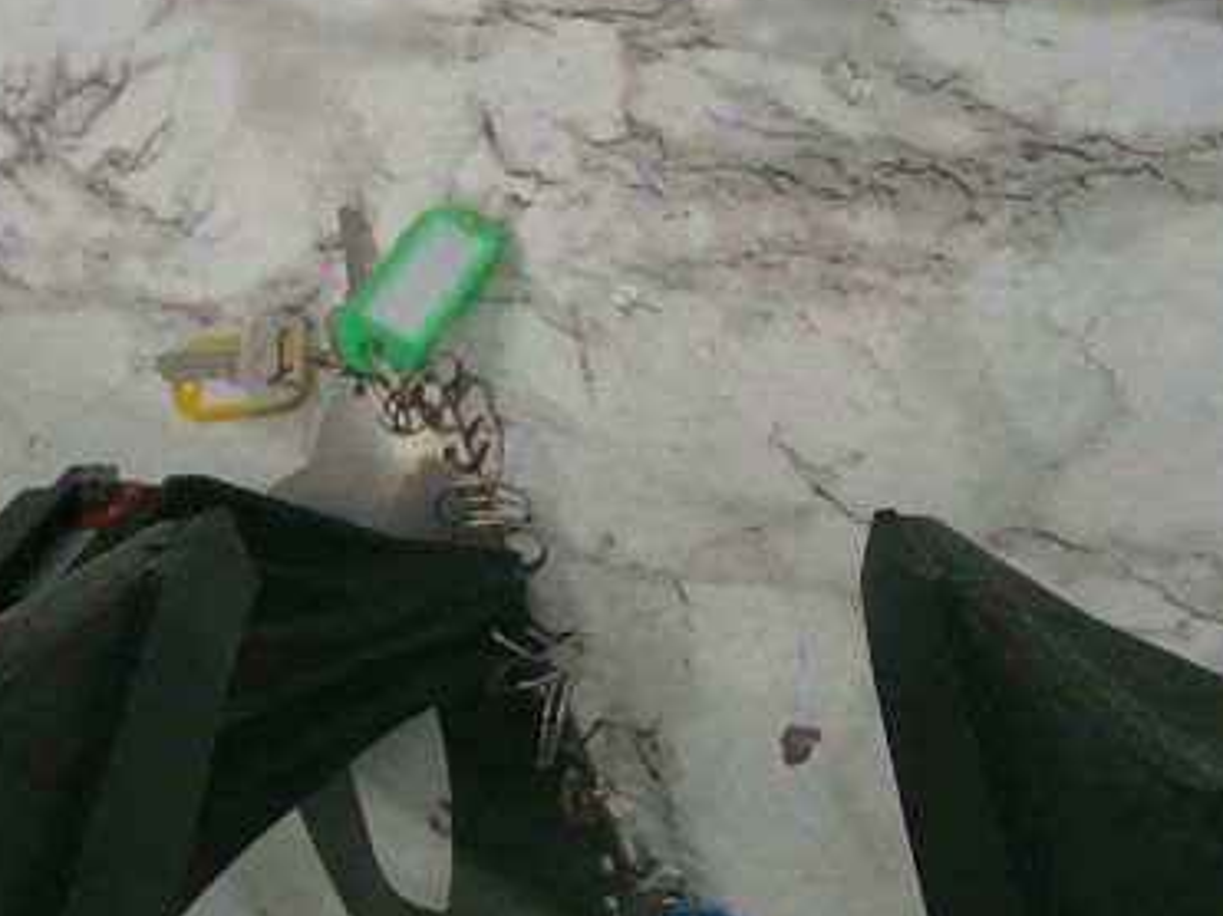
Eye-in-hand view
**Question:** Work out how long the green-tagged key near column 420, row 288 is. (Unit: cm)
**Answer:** 4.8

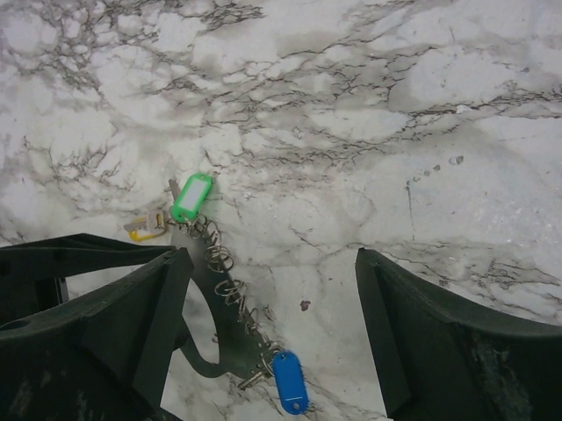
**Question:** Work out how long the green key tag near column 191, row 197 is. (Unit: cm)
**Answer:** 4.8

